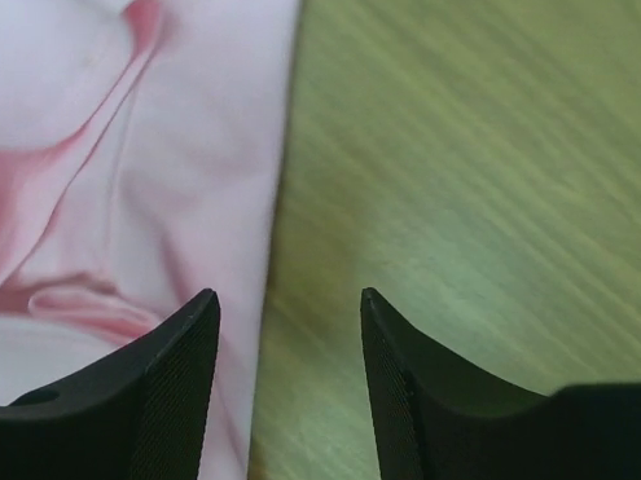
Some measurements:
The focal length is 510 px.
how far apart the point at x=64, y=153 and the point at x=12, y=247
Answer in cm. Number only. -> 4.4
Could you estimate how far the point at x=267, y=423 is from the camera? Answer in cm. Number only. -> 21.6
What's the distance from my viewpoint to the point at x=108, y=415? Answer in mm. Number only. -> 68
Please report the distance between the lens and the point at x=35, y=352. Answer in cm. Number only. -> 20.0
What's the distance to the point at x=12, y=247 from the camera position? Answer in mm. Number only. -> 195
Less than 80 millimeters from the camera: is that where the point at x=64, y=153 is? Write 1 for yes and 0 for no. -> 0
